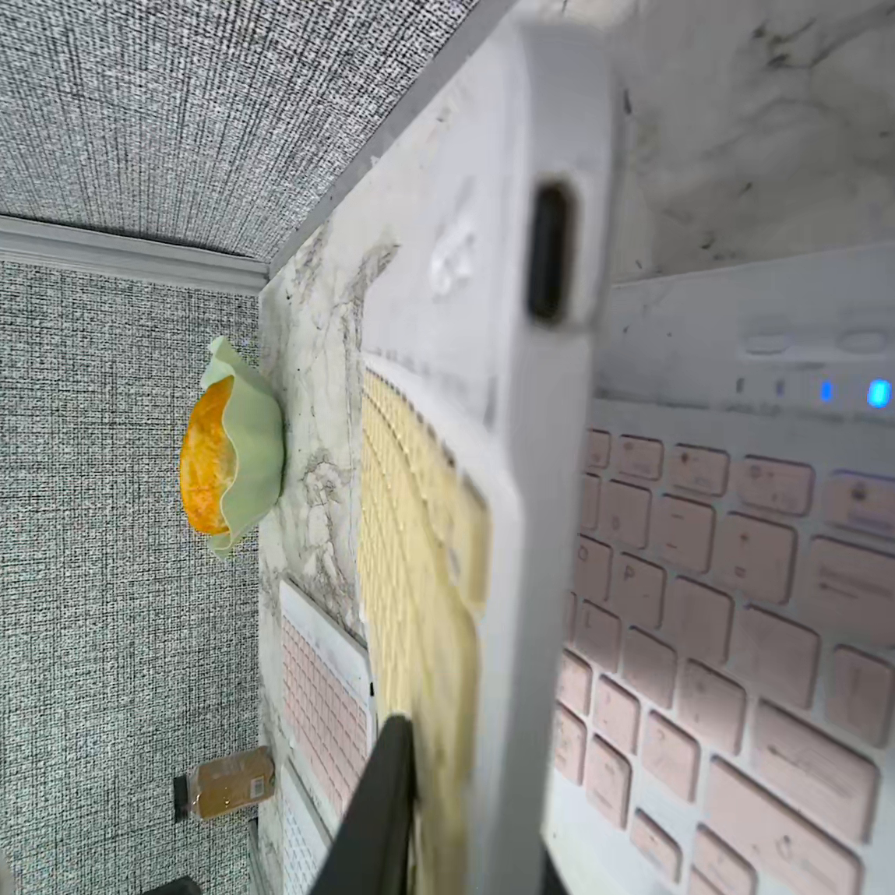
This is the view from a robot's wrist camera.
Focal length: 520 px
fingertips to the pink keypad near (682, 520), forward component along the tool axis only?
I'd say 3.9 centimetres.
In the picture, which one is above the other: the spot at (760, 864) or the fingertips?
The fingertips appear above the spot at (760, 864) in the picture.
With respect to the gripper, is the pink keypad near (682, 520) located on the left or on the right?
That's right.
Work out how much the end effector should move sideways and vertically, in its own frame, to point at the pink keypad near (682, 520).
Move 5.4 centimetres to the right and 2.2 centimetres up.
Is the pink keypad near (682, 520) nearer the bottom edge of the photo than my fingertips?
No.
